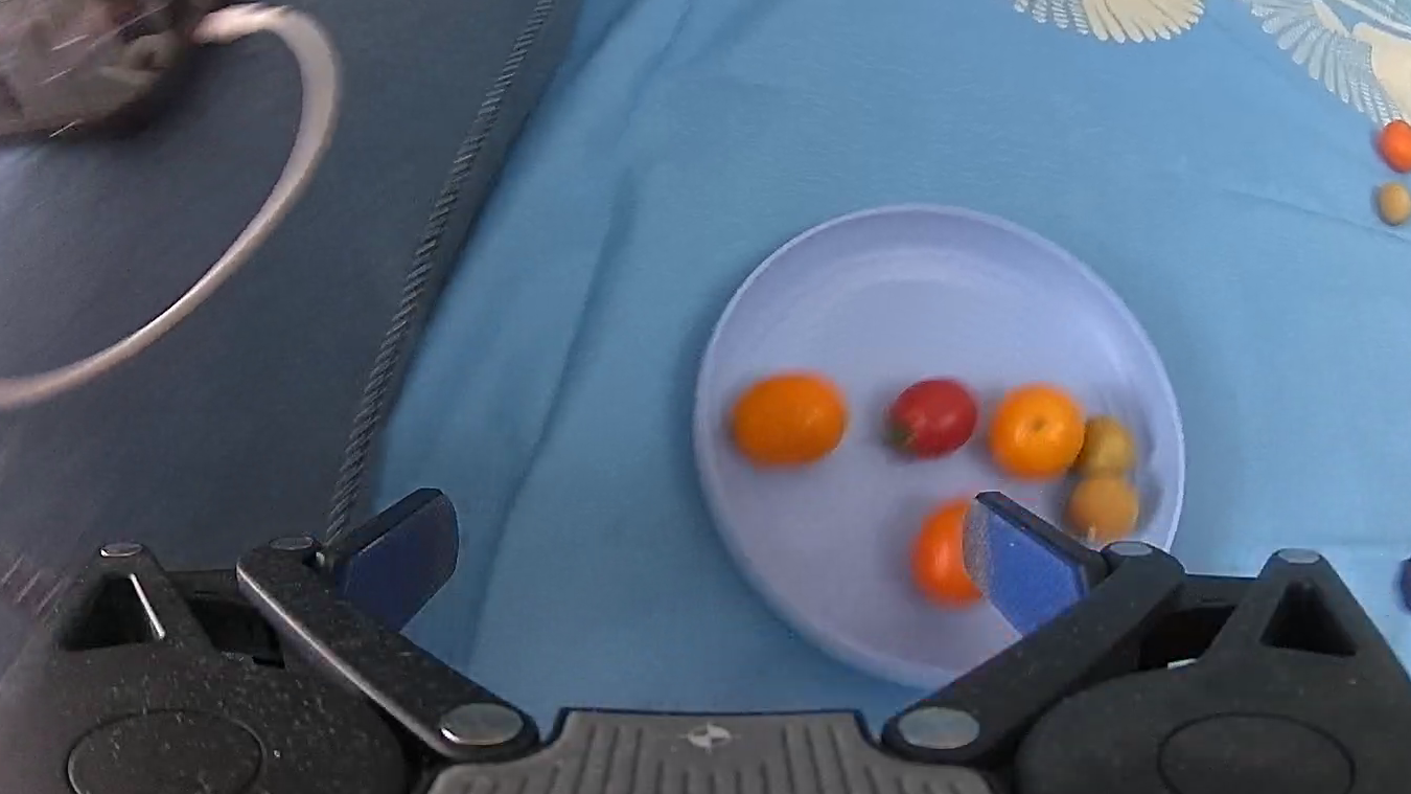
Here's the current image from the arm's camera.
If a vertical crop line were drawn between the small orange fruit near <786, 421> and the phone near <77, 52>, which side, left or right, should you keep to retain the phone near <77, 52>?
Left
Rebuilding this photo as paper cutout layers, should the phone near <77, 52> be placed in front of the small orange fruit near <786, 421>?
Yes
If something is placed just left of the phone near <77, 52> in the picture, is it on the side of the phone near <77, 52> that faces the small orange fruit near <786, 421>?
No
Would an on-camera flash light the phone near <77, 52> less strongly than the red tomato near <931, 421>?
No
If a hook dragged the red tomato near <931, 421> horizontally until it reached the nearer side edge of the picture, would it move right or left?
Right
